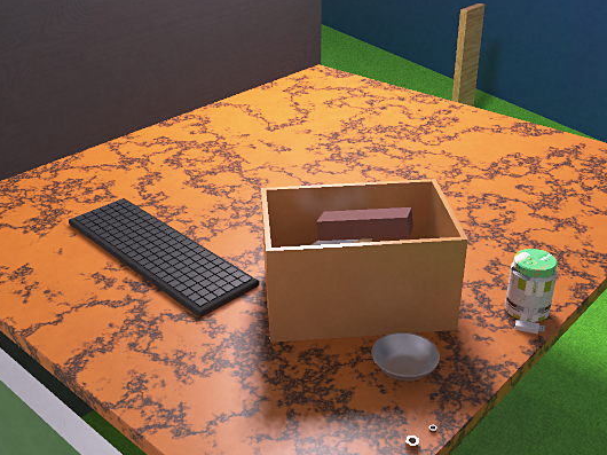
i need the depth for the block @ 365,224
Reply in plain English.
Estimated at 113.6 cm.
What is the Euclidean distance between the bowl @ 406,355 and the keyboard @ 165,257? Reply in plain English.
Estimated: 48.6 cm.
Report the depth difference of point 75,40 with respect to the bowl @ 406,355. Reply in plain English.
That's about 55.7 cm.
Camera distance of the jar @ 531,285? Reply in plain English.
Around 114.1 cm.
